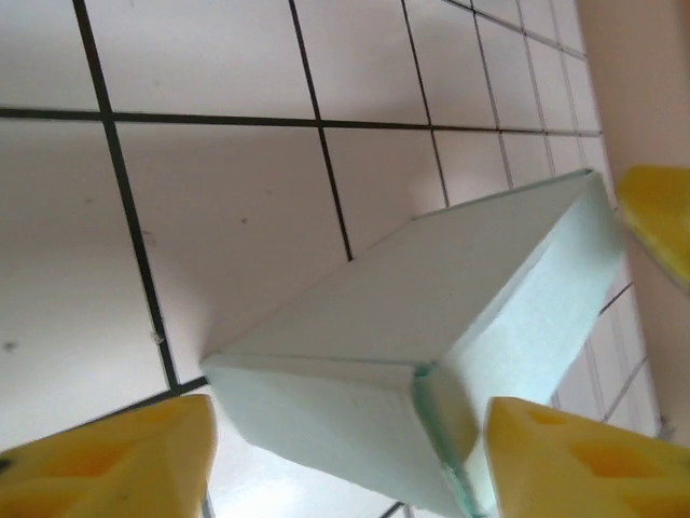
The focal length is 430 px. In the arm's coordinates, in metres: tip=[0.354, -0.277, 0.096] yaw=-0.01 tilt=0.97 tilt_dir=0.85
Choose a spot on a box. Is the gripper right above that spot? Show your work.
Box: pixel (431, 313)
Going straight down, the gripper lands at: (185, 391)
Error right in the picture ~ 0.031 m
Error up in the picture ~ 0.024 m
Picture right, in the arm's axes = (cos(yaw), sin(yaw)) = (cos(-0.01), sin(-0.01)) = (1.000, -0.010)
Picture up, in the arm's axes = (-sin(yaw), cos(yaw)) = (0.010, 1.000)
Move = error right * picture right + error up * picture up = 0.031 * (1.000, -0.010) + 0.024 * (0.010, 1.000) = (0.031, 0.024) m
New position = tip + move = (0.354, -0.277) + (0.031, 0.024) = (0.385, -0.253) m
Length of the move = sqrt(0.031**2 + 0.024**2) = 0.039 m
Lined up (within 0.02 m)? 0.039 >= 0.02, so no
